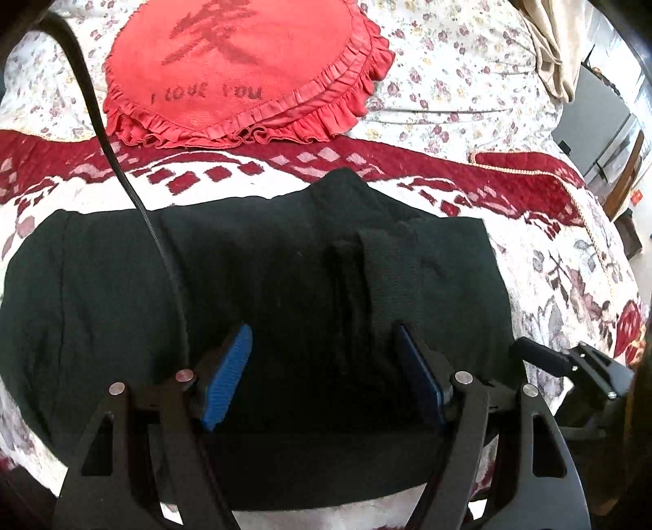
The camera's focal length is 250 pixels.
How far into the scene is the surface at (x=250, y=60), counting from the camera? Use a full sentence. The distance from the camera to the surface at (x=250, y=60) comes out to 199mm.
Depth difference? the surface at (x=324, y=186) vs. the surface at (x=161, y=306). Use a full sentence. The distance from the camera to the surface at (x=324, y=186) exceeds that to the surface at (x=161, y=306) by 76mm.
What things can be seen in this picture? A red frilled cushion, a dark folded garment or cloth, floral bedding and black gripper jaws with blue pads are in view.
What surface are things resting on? A bed with floral bedding
Which is the far one, the white floral bedsheet near (x=469, y=82) or the round red frilled cushion near (x=245, y=69)? Use a full sentence. Of the white floral bedsheet near (x=469, y=82) and the round red frilled cushion near (x=245, y=69), the one sitting further away is the white floral bedsheet.
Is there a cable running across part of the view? Yes, a dark cable curves down across the left side of the view.
